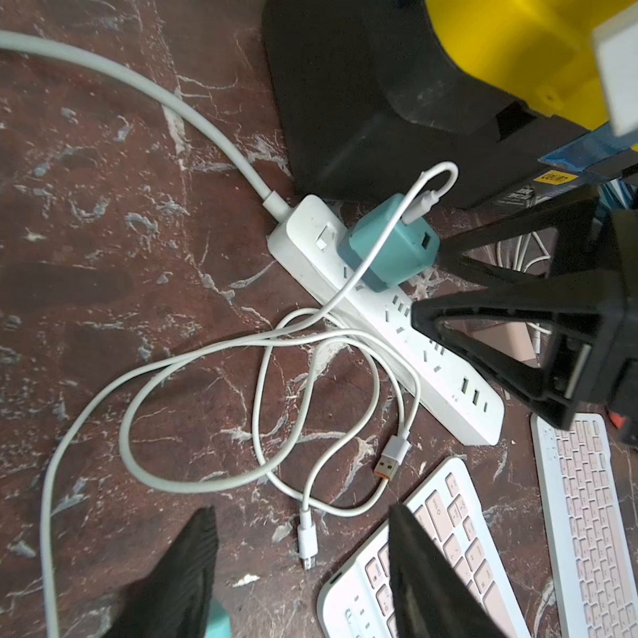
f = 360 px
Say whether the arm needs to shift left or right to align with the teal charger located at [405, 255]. right
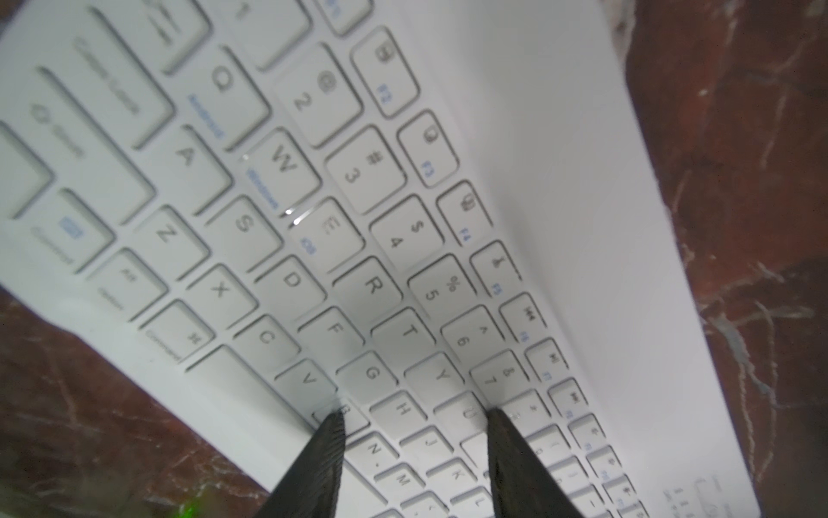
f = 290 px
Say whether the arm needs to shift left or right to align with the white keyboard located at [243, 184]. left
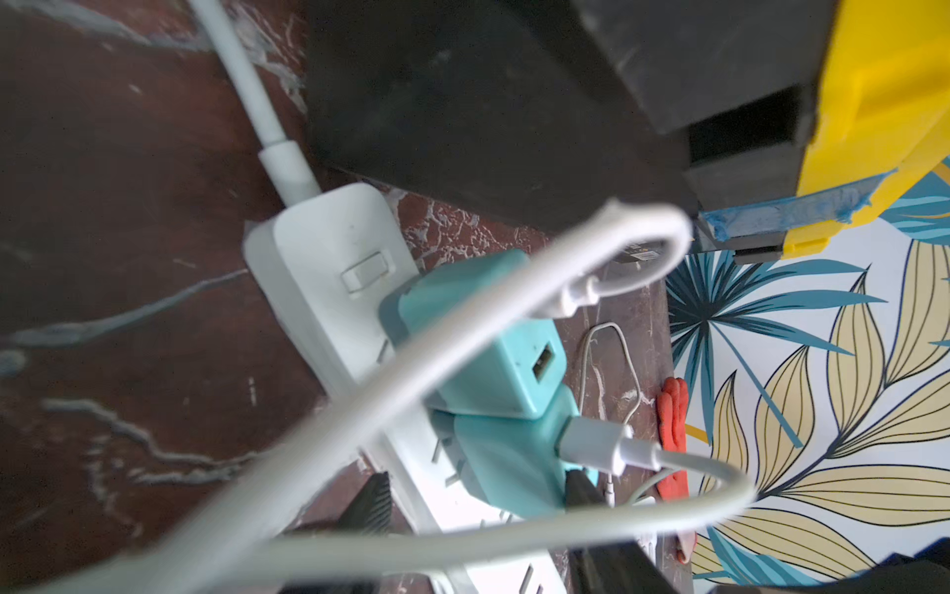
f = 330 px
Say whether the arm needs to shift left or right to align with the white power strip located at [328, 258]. left
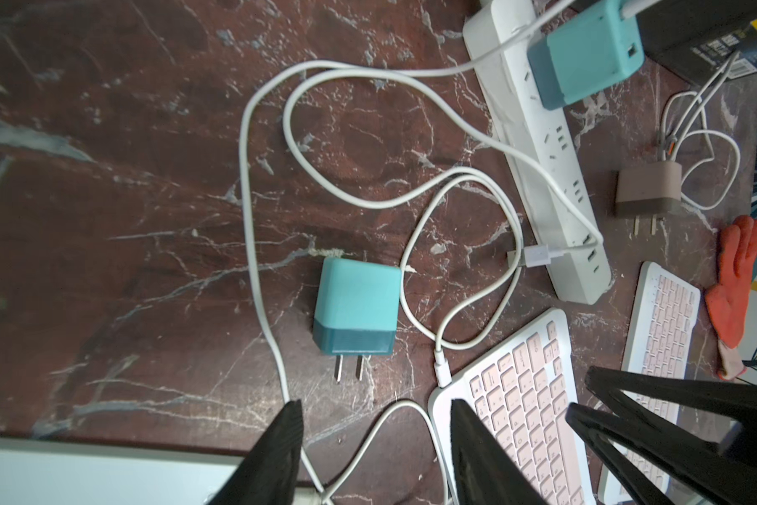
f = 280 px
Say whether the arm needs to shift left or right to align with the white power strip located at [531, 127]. right
